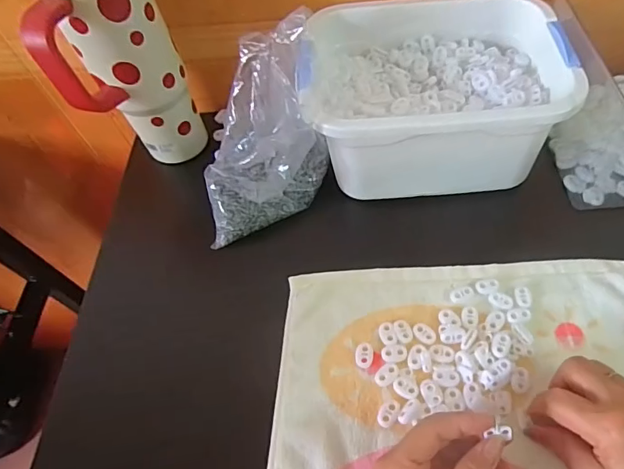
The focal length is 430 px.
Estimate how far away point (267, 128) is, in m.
0.36
